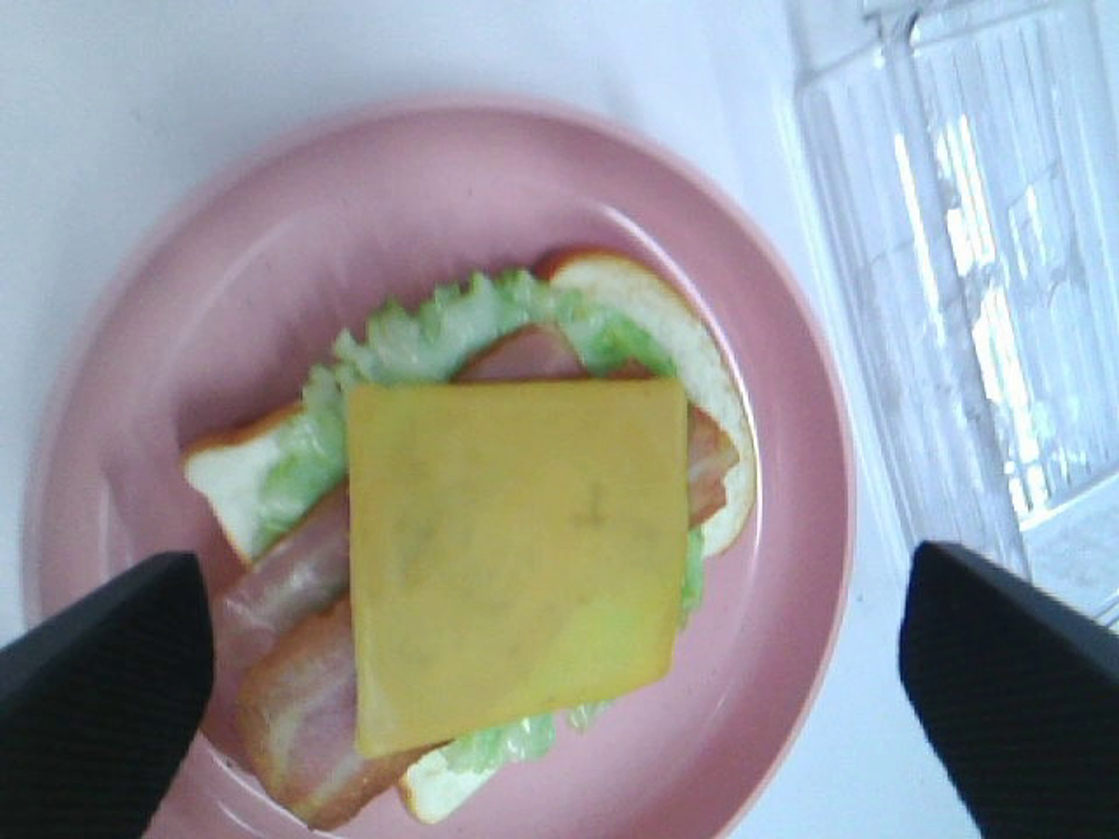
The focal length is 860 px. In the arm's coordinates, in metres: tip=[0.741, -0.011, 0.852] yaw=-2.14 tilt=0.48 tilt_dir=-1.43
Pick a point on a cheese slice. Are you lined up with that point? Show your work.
Cheese slice: pixel (518, 511)
Spot straight below the gripper: (418, 500)
Gap right in the image: about 0.024 m
Gap up in the image: about -0.004 m
Image right, in the arm's axes = (cos(yaw), sin(yaw)) = (cos(-2.14), sin(-2.14)) = (-0.539, -0.842)
Image up, in the arm's axes = (-sin(yaw), cos(yaw)) = (0.842, -0.539)
Move = gap right * image right + gap up * image up = 0.024 * (-0.539, -0.842) + (-0.004) * (0.842, -0.539) = (-0.016, -0.018) m
Target = tip + move = (0.741, -0.011) + (-0.016, -0.018) = (0.725, -0.029) m
Distance to move = sqrt((-0.016)^2 + (-0.018)^2) = 0.024 m
Lined up (within 0.02 m)? 0.024 >= 0.02, so no
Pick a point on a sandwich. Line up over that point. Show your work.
Sandwich: pixel (584, 315)
Spot straight below the gripper: (418, 500)
Gap right in the image: about 0.044 m
Gap up in the image: about 0.043 m
Image right, in the arm's axes = (cos(yaw), sin(yaw)) = (cos(-2.14), sin(-2.14)) = (-0.539, -0.842)
Image up, in the arm's axes = (-sin(yaw), cos(yaw)) = (0.842, -0.539)
Move = gap right * image right + gap up * image up = 0.044 * (-0.539, -0.842) + 0.043 * (0.842, -0.539) = (0.012, -0.060) m
Target = tip + move = (0.741, -0.011) + (0.012, -0.060) = (0.753, -0.071) m
Distance to move = sqrt(0.012^2 + (-0.060)^2) = 0.061 m
Already lined up (within 0.02 m)? 0.061 >= 0.02, so no
